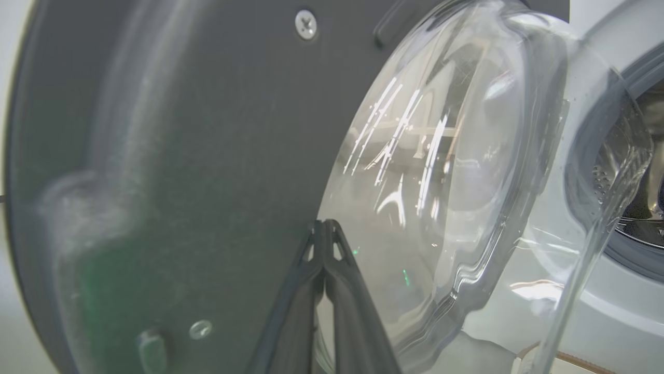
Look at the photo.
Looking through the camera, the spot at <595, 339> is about 36.9 centimeters away.
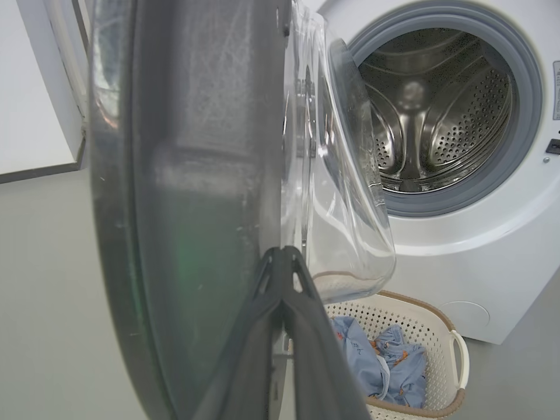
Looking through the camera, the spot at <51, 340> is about 63.6 centimeters away.
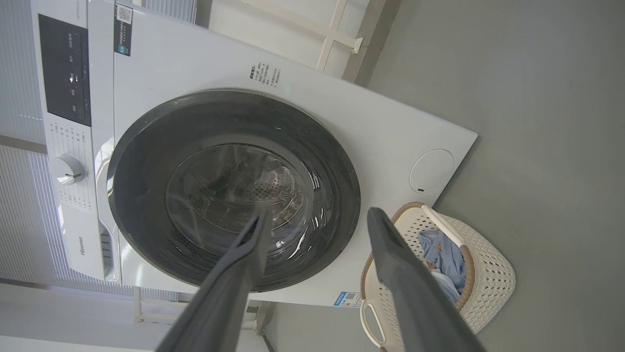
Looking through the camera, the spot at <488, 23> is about 56.2 centimeters away.
